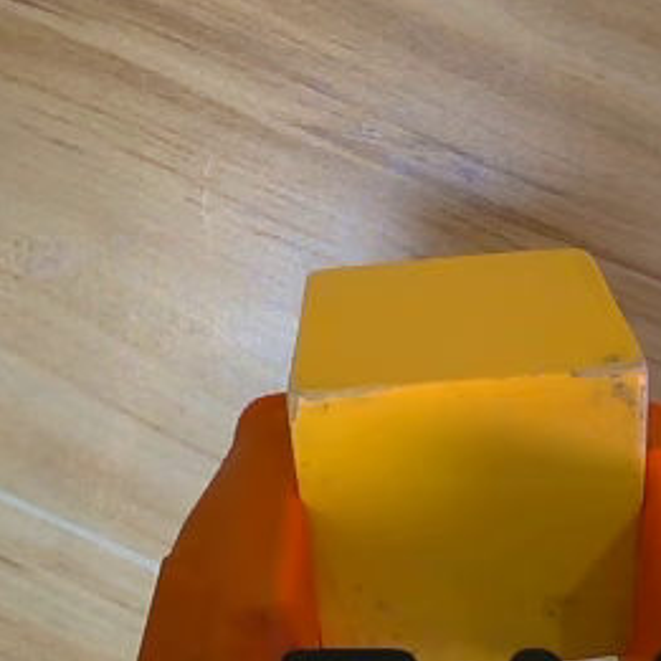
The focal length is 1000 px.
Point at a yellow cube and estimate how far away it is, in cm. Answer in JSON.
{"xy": [469, 388], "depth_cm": 11.2}
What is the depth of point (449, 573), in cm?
12.3
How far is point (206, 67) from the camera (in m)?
0.183
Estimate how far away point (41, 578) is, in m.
0.214
